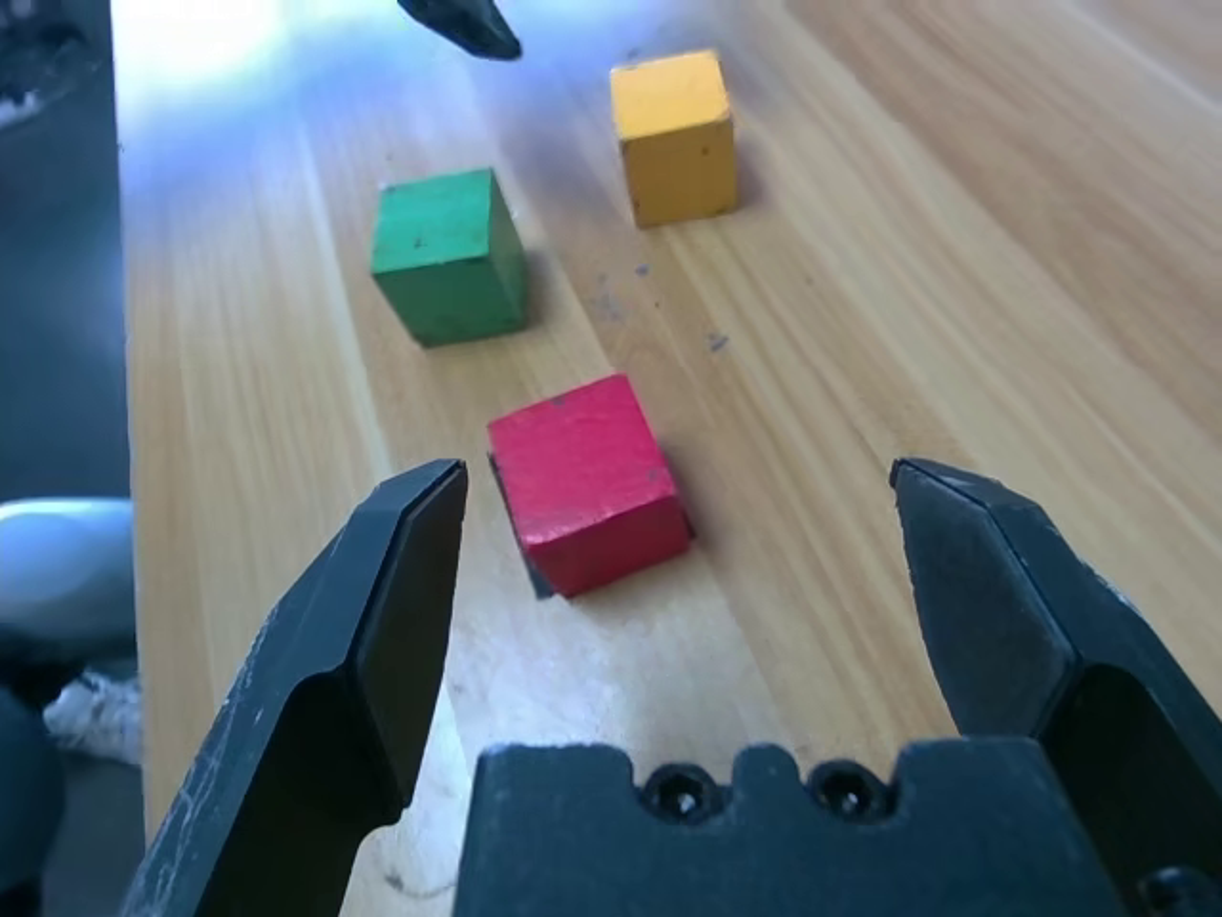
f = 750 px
Input: Could you tell me whether the matte yellow cube at (x=673, y=104) would fit into a gap 1.8 centimeters wide? Answer yes or no.
Output: No
Input: From end to end, how long is the matte yellow cube at (x=673, y=104)?
Output: 5.7 centimeters
Input: Tell me the distance between the camera and the green block at (x=447, y=266).
Output: 24.6 centimeters
Input: How much jaw opening does the red block at (x=596, y=511) require?
Output: 4.2 centimeters
